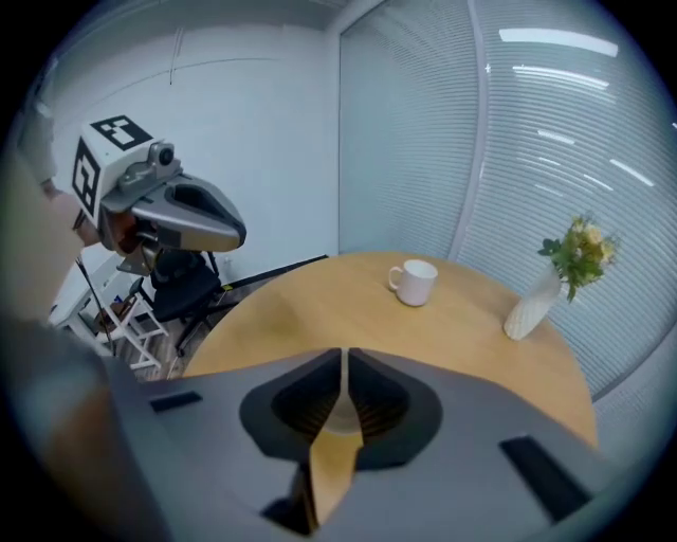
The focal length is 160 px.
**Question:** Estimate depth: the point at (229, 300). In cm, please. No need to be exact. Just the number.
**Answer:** 136

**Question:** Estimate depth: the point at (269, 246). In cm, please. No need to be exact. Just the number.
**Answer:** 148

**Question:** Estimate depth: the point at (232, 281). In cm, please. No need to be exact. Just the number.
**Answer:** 146

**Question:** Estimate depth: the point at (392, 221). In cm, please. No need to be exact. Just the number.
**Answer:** 99

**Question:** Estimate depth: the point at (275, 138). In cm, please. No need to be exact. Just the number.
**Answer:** 100

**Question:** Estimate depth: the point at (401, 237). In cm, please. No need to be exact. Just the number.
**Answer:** 97

